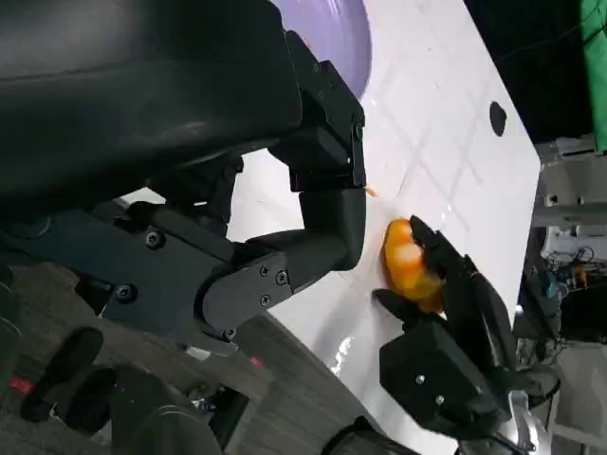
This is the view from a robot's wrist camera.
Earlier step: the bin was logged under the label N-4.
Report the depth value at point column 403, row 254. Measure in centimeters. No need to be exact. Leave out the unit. 37
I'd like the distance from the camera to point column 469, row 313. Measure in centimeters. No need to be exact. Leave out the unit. 29
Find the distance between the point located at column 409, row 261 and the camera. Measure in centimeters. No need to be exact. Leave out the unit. 36
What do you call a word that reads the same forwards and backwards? A word that reads the same both ways is called a palindrome.
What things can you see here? Black robot grippers, a white table, a purple dish, an orange and yellow object, a dark floor, and some green material.
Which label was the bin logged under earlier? The bin was logged under the label N-4.
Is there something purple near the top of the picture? Yes, there is.
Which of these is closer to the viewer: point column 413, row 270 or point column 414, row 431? point column 413, row 270
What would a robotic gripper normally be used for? It is used for grasping, holding and moving objects.
